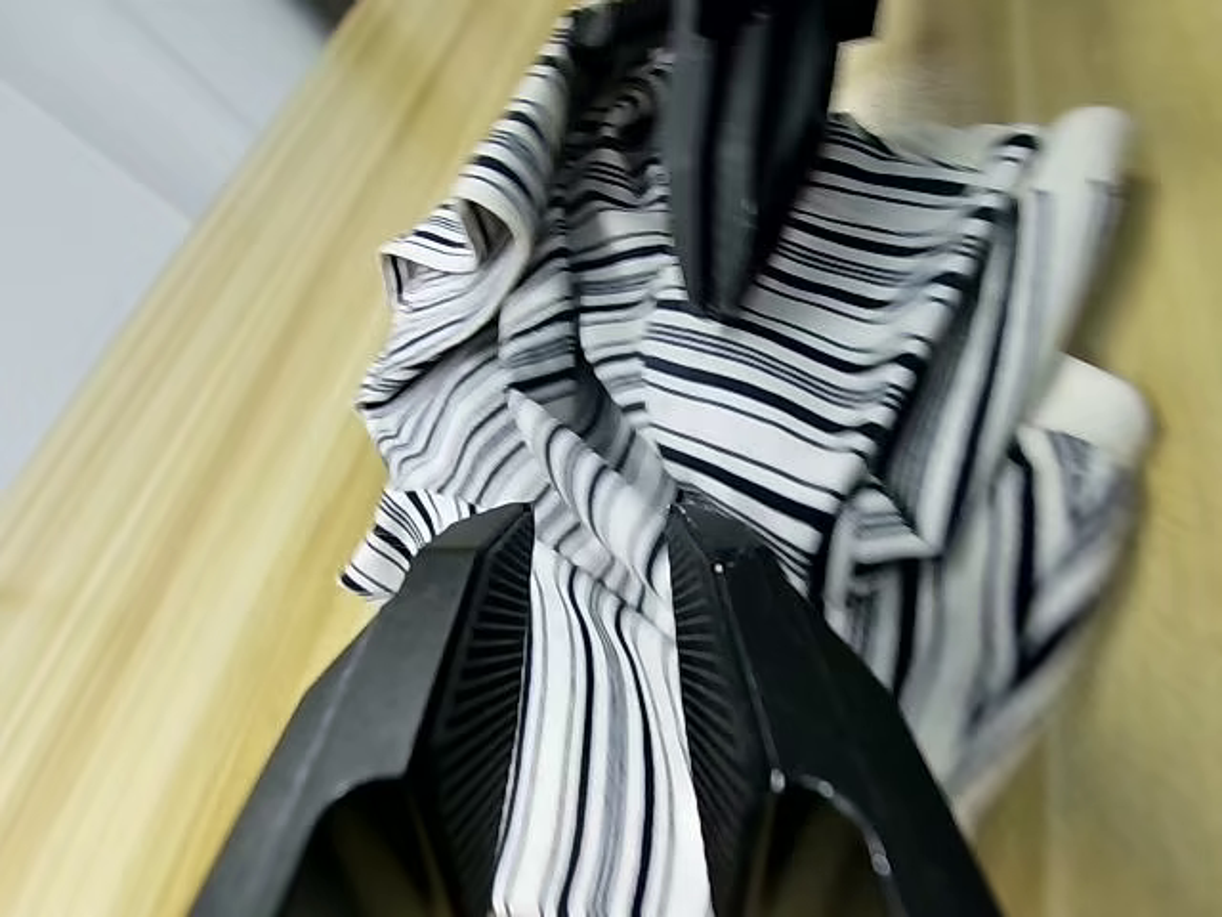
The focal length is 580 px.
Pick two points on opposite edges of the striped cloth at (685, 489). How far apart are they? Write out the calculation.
Actual span: about 21.4 cm
Edges: (374, 440), (1115, 559)
Apparent span = sqrt((1115 - 374)^2 + (559 - 440)^2) = 750 px
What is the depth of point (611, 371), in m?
0.17
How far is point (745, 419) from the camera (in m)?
0.14
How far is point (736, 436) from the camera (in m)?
0.14
